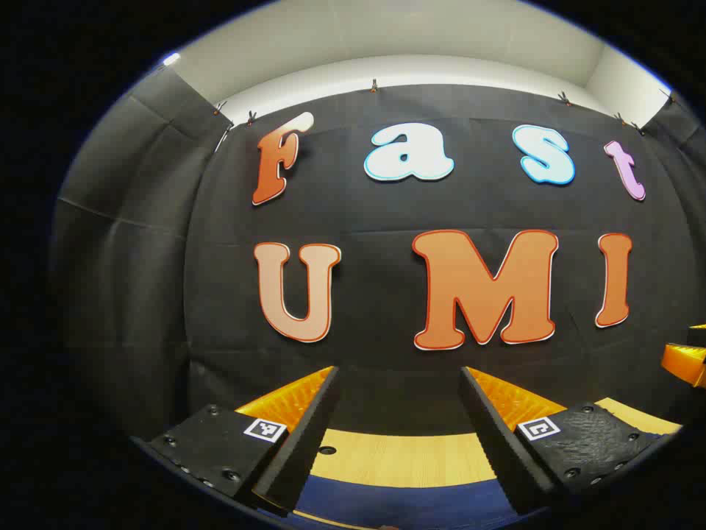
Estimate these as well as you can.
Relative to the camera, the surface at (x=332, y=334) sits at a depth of 58 centimetres.
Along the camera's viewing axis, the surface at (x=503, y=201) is 48 centimetres out.
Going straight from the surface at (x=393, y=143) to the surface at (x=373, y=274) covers 43 centimetres.
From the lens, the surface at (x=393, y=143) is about 59 centimetres away.
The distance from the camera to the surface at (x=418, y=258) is 53 centimetres.
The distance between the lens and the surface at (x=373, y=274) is 56 centimetres.
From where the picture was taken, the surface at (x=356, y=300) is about 57 centimetres away.
